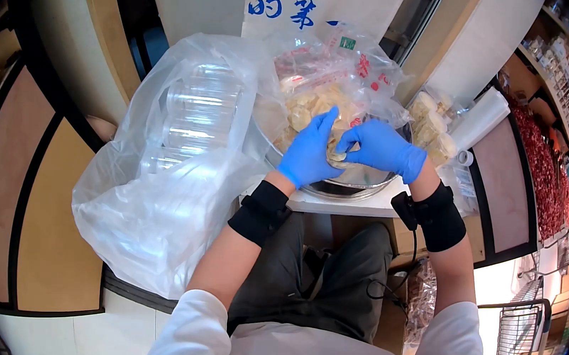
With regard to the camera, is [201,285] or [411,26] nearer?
[201,285]

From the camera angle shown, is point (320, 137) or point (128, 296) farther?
point (128, 296)

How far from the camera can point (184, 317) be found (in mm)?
215

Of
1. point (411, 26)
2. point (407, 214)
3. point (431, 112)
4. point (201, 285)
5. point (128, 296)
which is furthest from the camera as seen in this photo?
point (128, 296)

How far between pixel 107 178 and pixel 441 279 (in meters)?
0.630

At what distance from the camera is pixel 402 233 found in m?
0.577

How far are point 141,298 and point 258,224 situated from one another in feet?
2.789

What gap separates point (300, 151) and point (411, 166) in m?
0.183

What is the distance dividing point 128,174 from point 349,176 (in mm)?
507

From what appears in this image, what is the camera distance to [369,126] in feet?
1.037

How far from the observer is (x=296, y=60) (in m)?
0.563

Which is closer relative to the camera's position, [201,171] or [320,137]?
[201,171]

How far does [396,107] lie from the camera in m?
0.443

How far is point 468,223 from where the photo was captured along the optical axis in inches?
20.40

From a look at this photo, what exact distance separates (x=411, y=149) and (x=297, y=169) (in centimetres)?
18.8

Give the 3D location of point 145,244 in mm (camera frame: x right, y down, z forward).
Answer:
(-178, 87, 228)

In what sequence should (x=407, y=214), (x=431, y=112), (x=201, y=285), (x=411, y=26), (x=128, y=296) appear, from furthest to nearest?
1. (x=128, y=296)
2. (x=411, y=26)
3. (x=431, y=112)
4. (x=407, y=214)
5. (x=201, y=285)

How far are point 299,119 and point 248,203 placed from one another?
28.2 cm

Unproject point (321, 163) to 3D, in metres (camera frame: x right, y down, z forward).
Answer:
(0.064, -0.025, 0.372)

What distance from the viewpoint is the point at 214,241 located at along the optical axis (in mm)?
327

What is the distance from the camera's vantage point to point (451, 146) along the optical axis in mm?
444

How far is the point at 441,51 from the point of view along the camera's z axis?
0.454 meters

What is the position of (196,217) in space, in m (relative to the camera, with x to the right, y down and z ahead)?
(-0.126, 0.057, 0.290)
